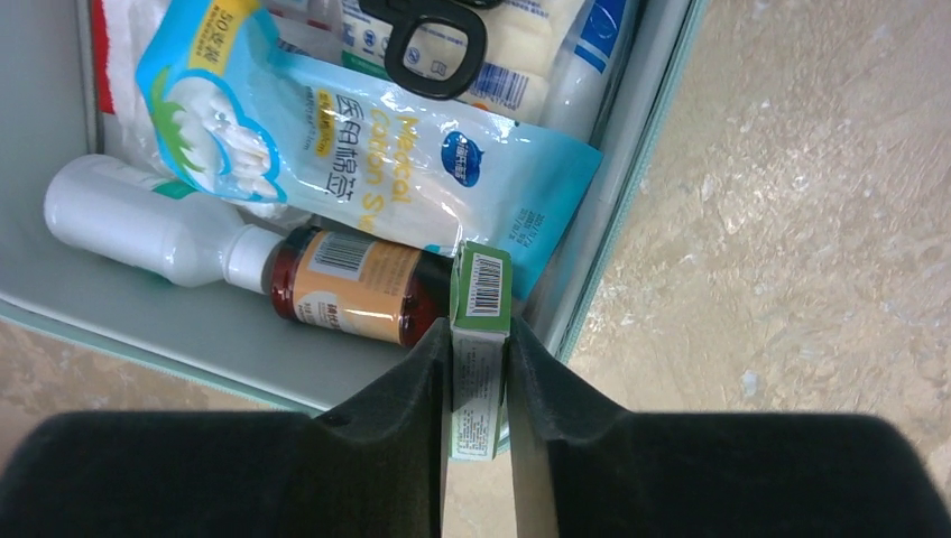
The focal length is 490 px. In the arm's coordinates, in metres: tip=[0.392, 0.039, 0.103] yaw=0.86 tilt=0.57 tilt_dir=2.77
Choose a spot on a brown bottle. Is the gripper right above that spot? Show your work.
Brown bottle: pixel (358, 285)
Going straight down, the gripper lands at: (479, 326)
Gap right in the picture ~ -0.060 m
Gap up in the picture ~ -0.007 m (measured parallel to the ground, though from here the point appears above the landing spot)
Picture right, in the arm's axes = (cos(yaw), sin(yaw)) = (cos(0.86), sin(0.86)) = (0.652, 0.758)
Picture up, in the arm's axes = (-sin(yaw), cos(yaw)) = (-0.758, 0.652)
Move = gap right * picture right + gap up * picture up = -0.060 * (0.652, 0.758) + (-0.007) * (-0.758, 0.652) = (-0.034, -0.050) m
Goal = tip + move = (0.392, 0.039) + (-0.034, -0.050) = (0.358, -0.011) m
Distance to move = sqrt((-0.034)**2 + (-0.050)**2) = 0.060 m
Lined up (within 0.02 m)? 0.060 >= 0.02, so no
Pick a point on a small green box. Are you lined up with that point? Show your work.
Small green box: pixel (480, 308)
Going straight down, the gripper lands at: (479, 326)
Gap right in the picture ~ 0.005 m
Gap up in the picture ~ 0.015 m
Picture right, in the arm's axes = (cos(yaw), sin(yaw)) = (cos(0.86), sin(0.86)) = (0.652, 0.758)
Picture up, in the arm's axes = (-sin(yaw), cos(yaw)) = (-0.758, 0.652)
Move = gap right * picture right + gap up * picture up = 0.005 * (0.652, 0.758) + 0.015 * (-0.758, 0.652) = (-0.008, 0.014) m
Goal = tip + move = (0.392, 0.039) + (-0.008, 0.014) = (0.384, 0.053) m
Distance to move = sqrt((-0.008)**2 + 0.014**2) = 0.016 m
Lined up (within 0.02 m)? 0.016 < 0.02, so yes
